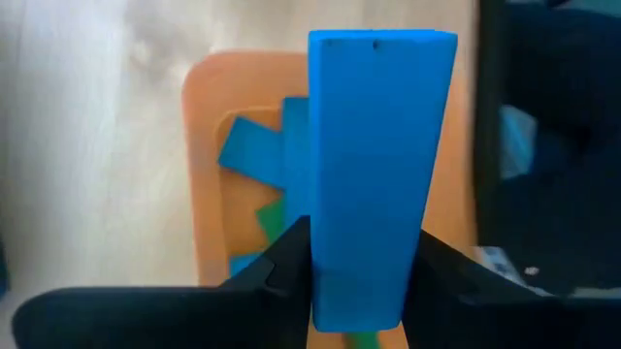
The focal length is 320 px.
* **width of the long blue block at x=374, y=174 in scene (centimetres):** 2.5
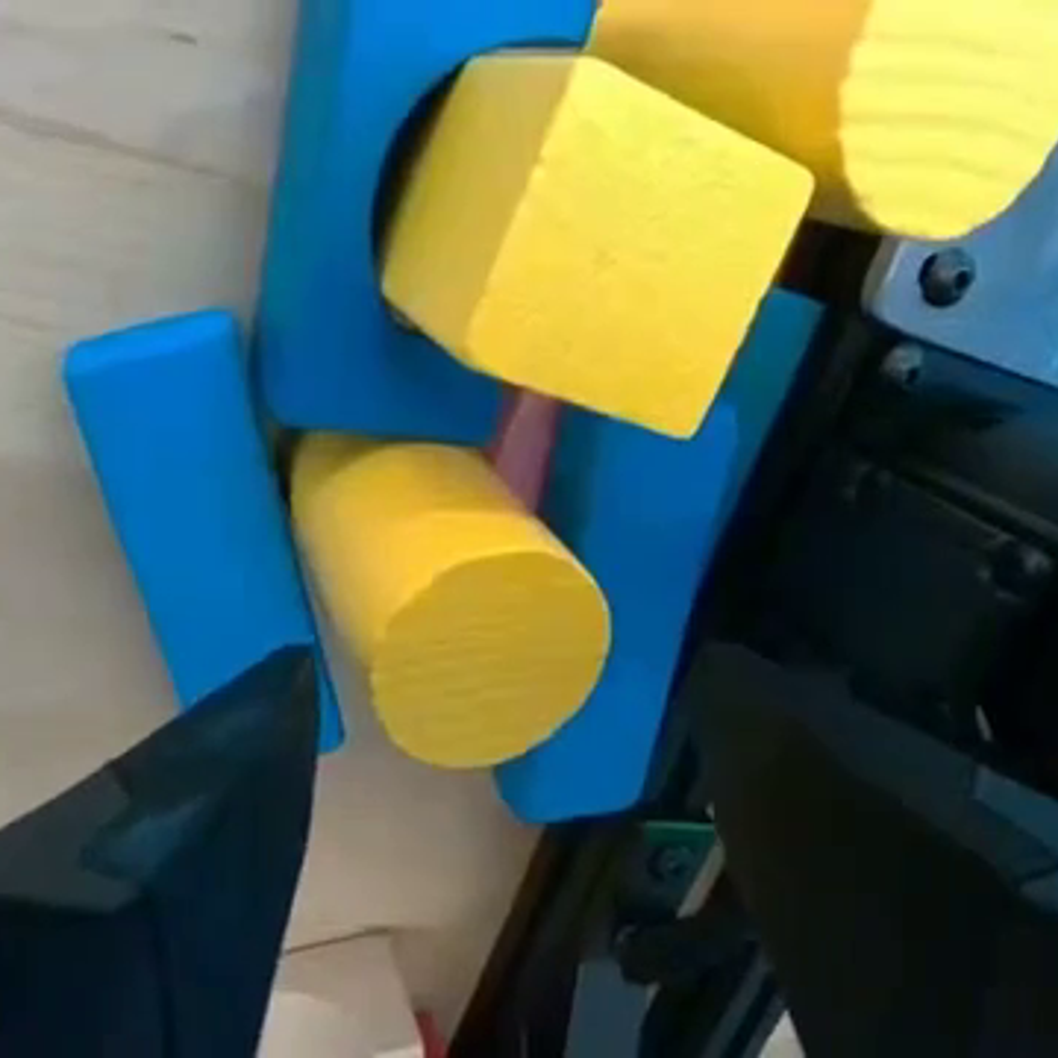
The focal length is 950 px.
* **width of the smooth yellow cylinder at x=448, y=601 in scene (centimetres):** 3.1
